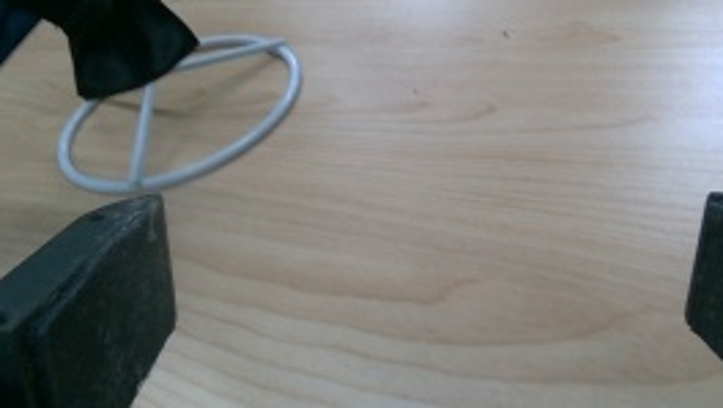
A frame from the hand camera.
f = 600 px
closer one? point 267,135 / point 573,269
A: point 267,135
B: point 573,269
B
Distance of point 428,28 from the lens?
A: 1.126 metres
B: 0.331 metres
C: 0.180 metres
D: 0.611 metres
B
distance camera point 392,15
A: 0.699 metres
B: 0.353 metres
B
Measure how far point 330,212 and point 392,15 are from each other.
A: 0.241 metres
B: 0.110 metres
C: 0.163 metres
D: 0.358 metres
C
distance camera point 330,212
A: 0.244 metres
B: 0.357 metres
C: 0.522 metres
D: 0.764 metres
A
